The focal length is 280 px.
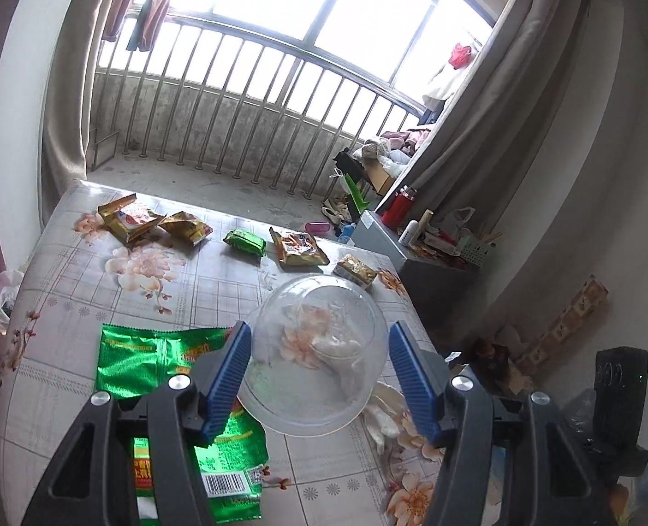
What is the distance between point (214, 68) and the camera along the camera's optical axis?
1.43 m

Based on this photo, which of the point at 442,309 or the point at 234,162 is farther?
the point at 234,162

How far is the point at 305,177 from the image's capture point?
212.7 centimetres

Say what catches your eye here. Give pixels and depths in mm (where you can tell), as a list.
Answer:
- crumpled white tissue (381, 410): 307 mm
- gold packet (356, 269): 538 mm
- small green packet (245, 241): 472 mm
- clear plastic cup (314, 354)
- orange-yellow packet (298, 248): 522 mm
- flattened green wrapper (155, 363): 242 mm

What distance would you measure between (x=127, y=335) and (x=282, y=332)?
24.5 centimetres

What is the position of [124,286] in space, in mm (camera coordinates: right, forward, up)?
(-258, 302, -32)

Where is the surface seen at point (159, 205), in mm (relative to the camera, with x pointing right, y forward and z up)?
(-316, 475, 111)

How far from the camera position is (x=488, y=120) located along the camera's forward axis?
3.194ft

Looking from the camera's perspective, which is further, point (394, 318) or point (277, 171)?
point (277, 171)

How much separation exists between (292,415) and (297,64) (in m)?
2.01

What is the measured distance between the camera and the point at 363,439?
0.936 feet

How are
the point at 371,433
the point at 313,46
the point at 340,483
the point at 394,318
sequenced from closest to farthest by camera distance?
the point at 340,483 < the point at 371,433 < the point at 394,318 < the point at 313,46

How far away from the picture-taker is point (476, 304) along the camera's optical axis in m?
1.33

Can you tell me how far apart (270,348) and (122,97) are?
2141 millimetres

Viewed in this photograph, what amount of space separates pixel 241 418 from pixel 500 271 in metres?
1.40

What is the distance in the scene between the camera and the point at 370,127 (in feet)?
6.47

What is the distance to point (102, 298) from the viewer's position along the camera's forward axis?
271 mm

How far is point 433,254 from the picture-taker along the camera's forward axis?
3.654 feet
